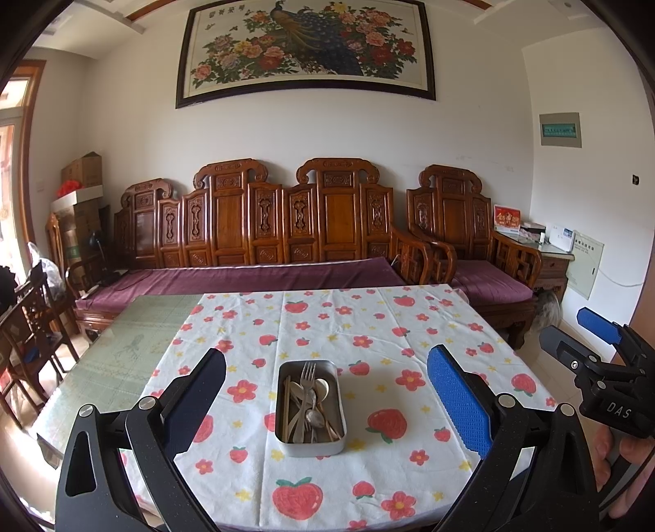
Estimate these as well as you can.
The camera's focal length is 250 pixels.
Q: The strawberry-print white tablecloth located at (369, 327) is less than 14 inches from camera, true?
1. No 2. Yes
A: 1. No
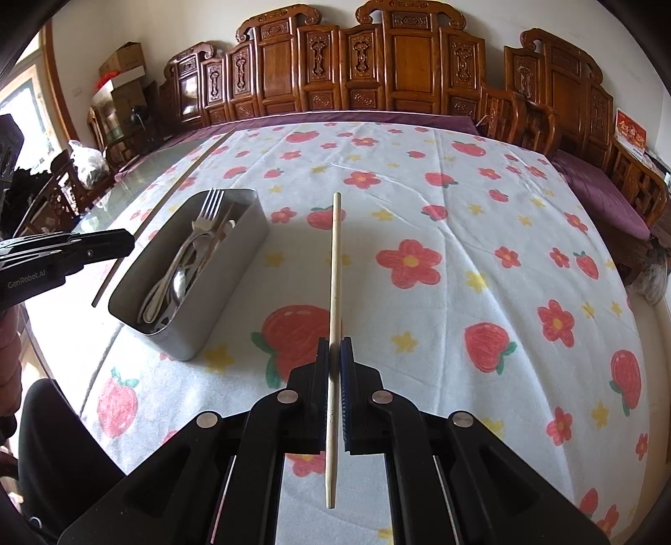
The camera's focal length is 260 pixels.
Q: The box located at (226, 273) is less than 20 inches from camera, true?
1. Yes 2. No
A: 1. Yes
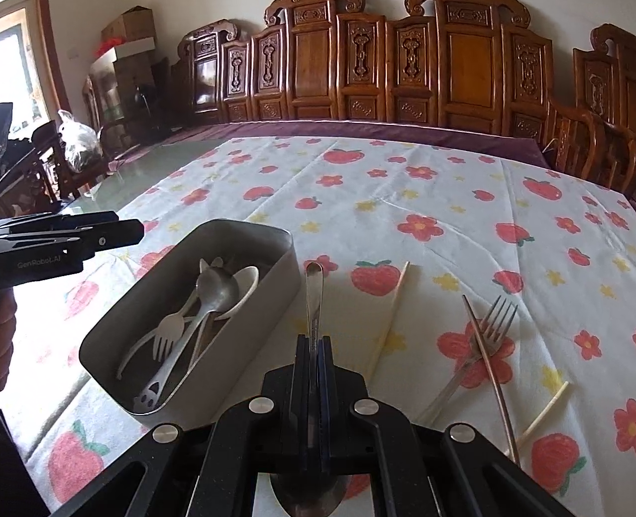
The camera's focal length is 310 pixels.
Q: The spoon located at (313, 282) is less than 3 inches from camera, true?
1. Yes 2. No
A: 2. No
